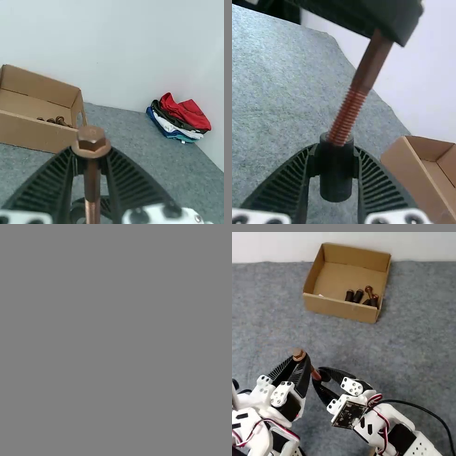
The distance from the camera to the spot at (x=88, y=166) is 11 centimetres.
From the camera, the box near (x=24, y=130) is more distant than the spot at (x=49, y=168) by 26 centimetres.
From where the picture was taken, the spot at (x=5, y=167) is about 33 centimetres away.
Between the spot at (x=65, y=98) and the copper bolt near (x=91, y=177), the nearer to the camera turns out to be the copper bolt near (x=91, y=177).
